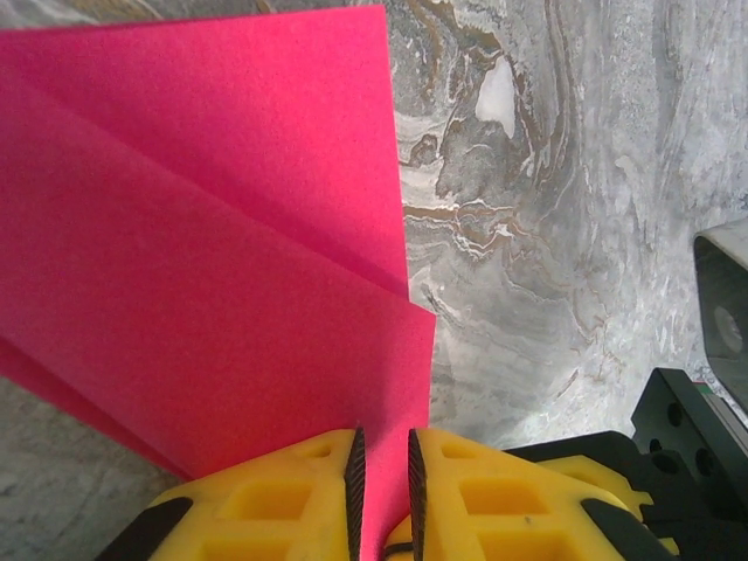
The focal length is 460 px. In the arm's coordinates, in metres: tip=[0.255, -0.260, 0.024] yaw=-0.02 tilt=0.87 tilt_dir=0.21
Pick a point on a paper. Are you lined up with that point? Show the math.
Paper: pixel (212, 269)
Spot straight below the gripper: (366, 443)
Error right in the picture ≈ -0.030 m
Error up in the picture ≈ 0.043 m
Picture right, in the arm's axes = (cos(yaw), sin(yaw)) = (cos(-0.02), sin(-0.02)) = (1.000, -0.020)
Picture up, in the arm's axes = (-sin(yaw), cos(yaw)) = (0.020, 1.000)
Move = error right * picture right + error up * picture up = -0.030 * (1.000, -0.020) + 0.043 * (0.020, 1.000) = (-0.029, 0.044) m
New position = tip + move = (0.255, -0.260) + (-0.029, 0.044) = (0.226, -0.216) m
Distance to move = sqrt((-0.029)^2 + 0.044^2) = 0.053 m
Lined up (within 0.02 m)? 0.053 >= 0.02, so no
